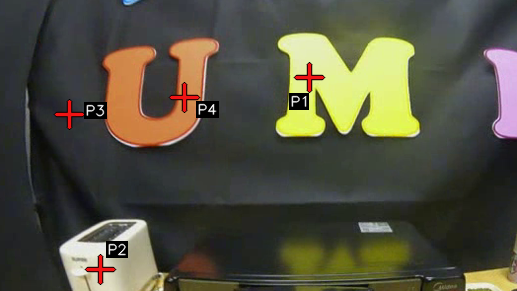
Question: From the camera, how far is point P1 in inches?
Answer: 25.3 inches.

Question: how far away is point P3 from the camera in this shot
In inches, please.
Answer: 27.1 inches.

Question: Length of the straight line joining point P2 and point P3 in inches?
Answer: 18.0 inches.

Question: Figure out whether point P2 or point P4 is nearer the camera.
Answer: Point P2.

